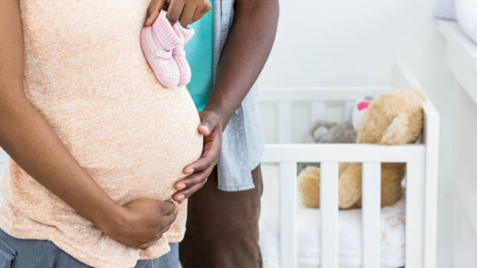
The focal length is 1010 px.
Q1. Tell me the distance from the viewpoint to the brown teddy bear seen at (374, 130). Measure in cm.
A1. 311.1 centimeters.

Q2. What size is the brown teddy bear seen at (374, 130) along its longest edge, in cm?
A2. 48.0 centimeters.

